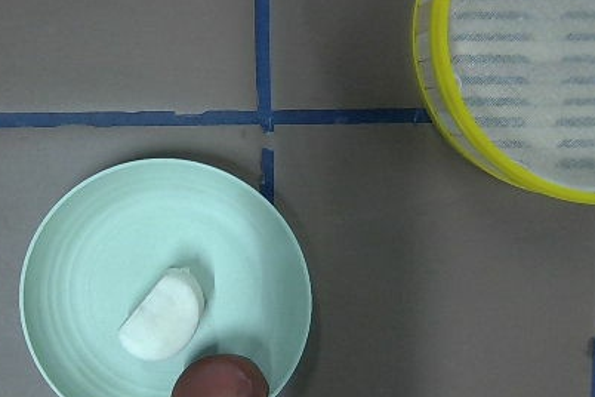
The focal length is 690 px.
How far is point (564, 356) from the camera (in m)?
0.50
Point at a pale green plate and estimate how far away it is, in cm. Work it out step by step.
Location: (144, 218)
Edges: (21, 299), (310, 299)
Size in the image = 310 - 21 = 289 px
Physical size ≈ 19.8 cm
Distance = focal length × physical size / size in the image = 690 × 19.8 / 289 = 47.3 cm
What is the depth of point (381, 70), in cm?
47.4
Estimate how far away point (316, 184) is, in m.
0.48
